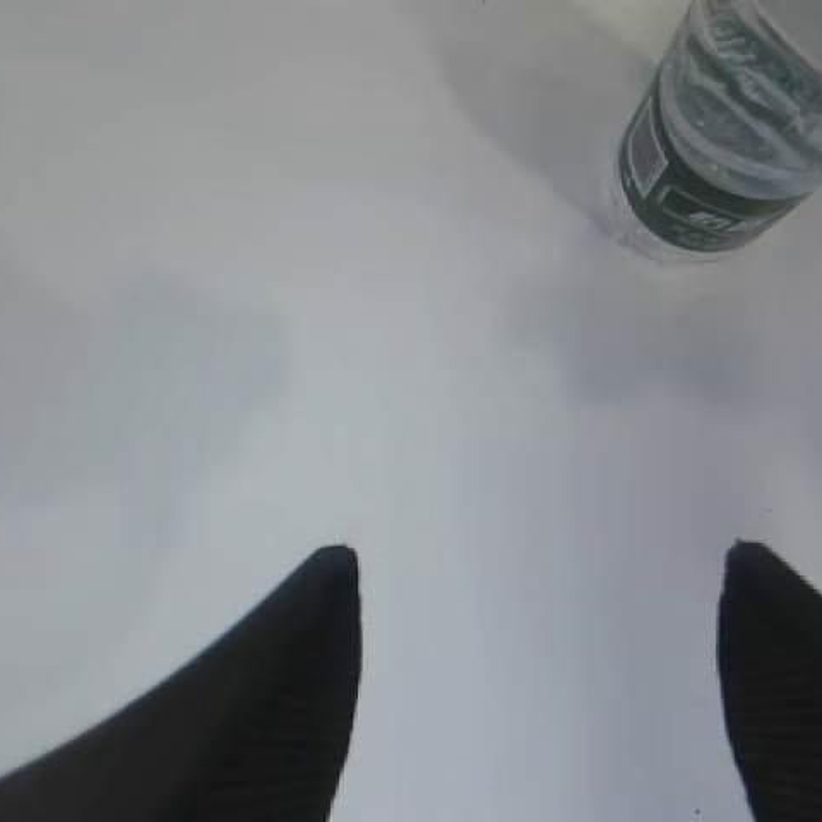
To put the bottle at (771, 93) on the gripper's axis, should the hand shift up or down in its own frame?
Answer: Up.
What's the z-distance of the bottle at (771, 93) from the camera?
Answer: 18.7 centimetres.
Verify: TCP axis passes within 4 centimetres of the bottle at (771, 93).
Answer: No.
